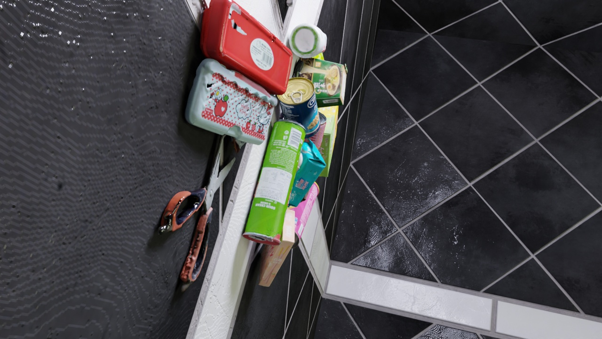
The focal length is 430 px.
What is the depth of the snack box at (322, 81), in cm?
102.2
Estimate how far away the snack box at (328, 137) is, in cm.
125.7
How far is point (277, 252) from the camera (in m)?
0.870
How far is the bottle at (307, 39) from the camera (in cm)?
94.6
